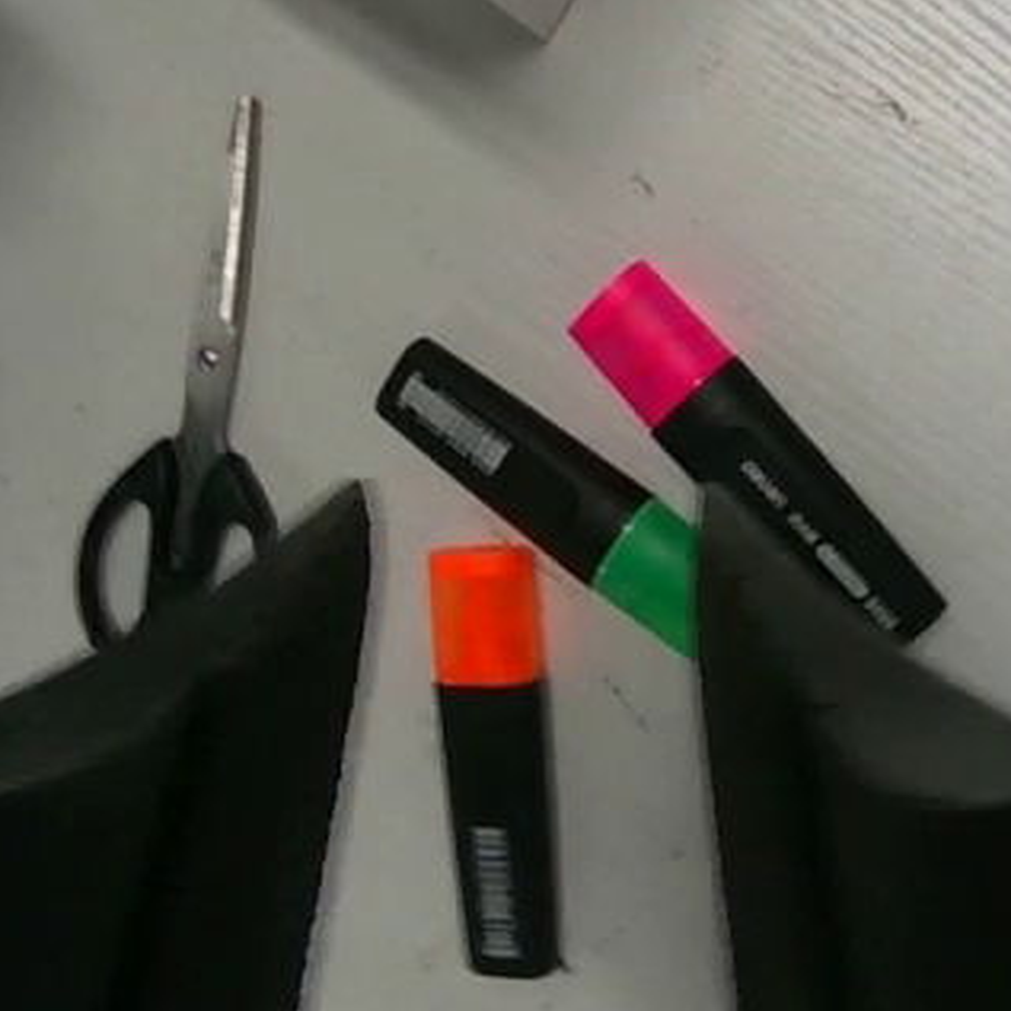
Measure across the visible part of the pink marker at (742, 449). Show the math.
Real size: about 10.4 cm
Edges: (603, 292), (910, 638)
Size in the image = sqrt((910 - 603)^2 + (638 - 292)^2) = 463 px
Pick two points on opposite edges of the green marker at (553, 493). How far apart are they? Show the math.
Real size: about 2.6 cm
Edges: (523, 535), (585, 450)
Size in the image = sqrt((585 - 523)^2 + (535 - 450)^2) = 105 px
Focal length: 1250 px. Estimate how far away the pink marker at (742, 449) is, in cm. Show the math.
Depth = focal length * real size / size in the image = 1250 * 10.4 / 463 = 28.1 cm
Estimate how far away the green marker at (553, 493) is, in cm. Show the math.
Depth = focal length * real size / size in the image = 1250 * 2.6 / 105 = 31.0 cm
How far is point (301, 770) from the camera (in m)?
0.114
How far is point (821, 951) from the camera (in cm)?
7.9
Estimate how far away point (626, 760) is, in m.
0.306
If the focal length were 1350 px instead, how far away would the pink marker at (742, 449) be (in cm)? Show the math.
Depth = focal length * real size / size in the image = 1350 * 10.4 / 463 = 30.3 cm
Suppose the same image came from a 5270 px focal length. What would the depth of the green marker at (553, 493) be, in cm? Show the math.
Depth = focal length * real size / size in the image = 5270 * 2.6 / 105 = 130.5 cm
